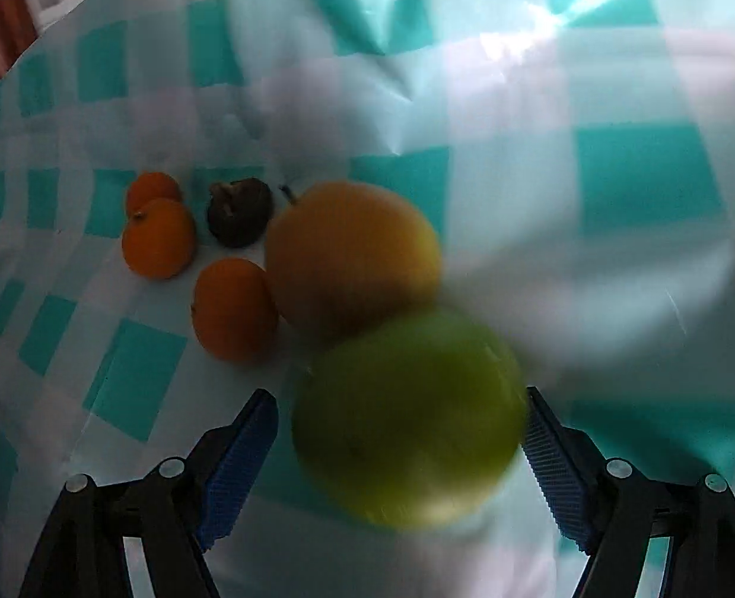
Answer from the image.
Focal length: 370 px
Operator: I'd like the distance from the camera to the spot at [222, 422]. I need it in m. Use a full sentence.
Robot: From the viewpoint of this photo, the spot at [222, 422] is 0.121m away.
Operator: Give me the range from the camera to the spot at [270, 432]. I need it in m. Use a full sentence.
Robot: The camera sees the spot at [270, 432] at a depth of 0.101m.
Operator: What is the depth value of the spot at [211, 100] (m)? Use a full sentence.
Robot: The distance from the camera to the spot at [211, 100] is 0.177m.
